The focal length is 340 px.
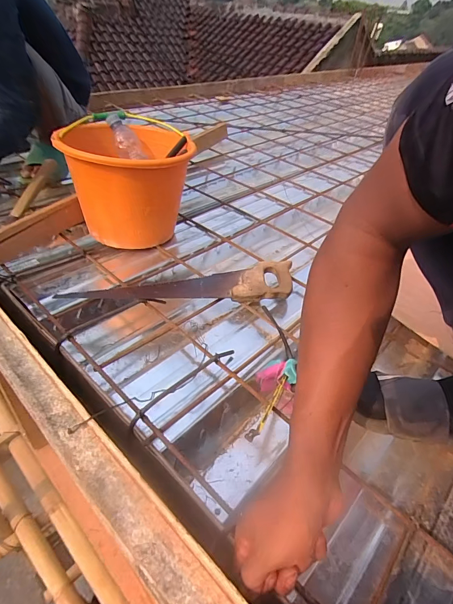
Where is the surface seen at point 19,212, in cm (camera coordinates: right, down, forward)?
(-54.5, -23.6, 90.1)

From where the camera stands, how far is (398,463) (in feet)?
1.59

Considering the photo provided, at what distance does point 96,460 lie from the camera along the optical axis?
370 millimetres

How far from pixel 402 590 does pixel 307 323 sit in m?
0.32

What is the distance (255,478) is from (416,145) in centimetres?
45.7

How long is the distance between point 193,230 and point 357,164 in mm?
886

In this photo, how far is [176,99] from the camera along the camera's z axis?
2.02m

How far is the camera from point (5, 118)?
0.87 meters

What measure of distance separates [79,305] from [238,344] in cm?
30.8

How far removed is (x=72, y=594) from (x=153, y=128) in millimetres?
1519

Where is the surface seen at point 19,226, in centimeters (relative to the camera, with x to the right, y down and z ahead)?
(-43.6, -15.8, 72.2)

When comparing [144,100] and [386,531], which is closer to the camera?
[386,531]

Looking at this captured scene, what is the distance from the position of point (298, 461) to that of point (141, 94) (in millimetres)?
2034

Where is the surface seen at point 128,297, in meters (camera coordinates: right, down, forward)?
(-0.186, -0.008, 0.646)

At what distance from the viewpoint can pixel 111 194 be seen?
2.267 ft

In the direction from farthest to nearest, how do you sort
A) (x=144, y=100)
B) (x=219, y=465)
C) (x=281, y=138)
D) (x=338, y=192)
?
(x=144, y=100) > (x=281, y=138) > (x=338, y=192) > (x=219, y=465)

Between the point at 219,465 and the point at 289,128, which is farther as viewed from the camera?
the point at 289,128

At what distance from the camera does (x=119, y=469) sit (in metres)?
0.36

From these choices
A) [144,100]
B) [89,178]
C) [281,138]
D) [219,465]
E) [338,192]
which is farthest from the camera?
[144,100]

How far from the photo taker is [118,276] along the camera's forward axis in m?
0.76

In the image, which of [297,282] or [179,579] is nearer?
[179,579]

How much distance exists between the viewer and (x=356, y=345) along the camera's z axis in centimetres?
32.5

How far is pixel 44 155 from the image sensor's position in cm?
108.3
